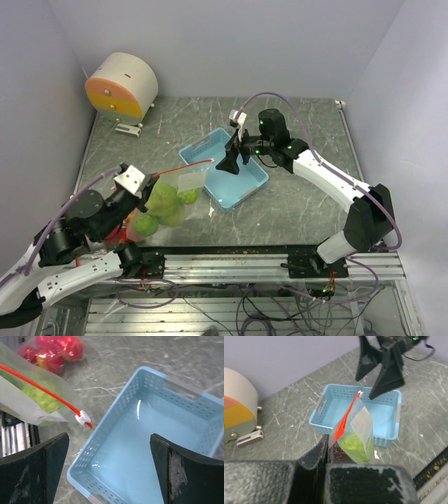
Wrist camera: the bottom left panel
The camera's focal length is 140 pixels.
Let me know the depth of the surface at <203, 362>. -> It's roughly 38 centimeters from the lens.
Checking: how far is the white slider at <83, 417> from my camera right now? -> Roughly 15 centimeters.
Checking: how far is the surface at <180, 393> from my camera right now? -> I'd estimate 32 centimeters.
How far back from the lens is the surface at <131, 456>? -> Close to 34 centimeters.
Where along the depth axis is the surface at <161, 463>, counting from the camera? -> The surface at <161, 463> sits about 11 centimeters away.
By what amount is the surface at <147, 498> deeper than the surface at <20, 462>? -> I'd say 23 centimeters.
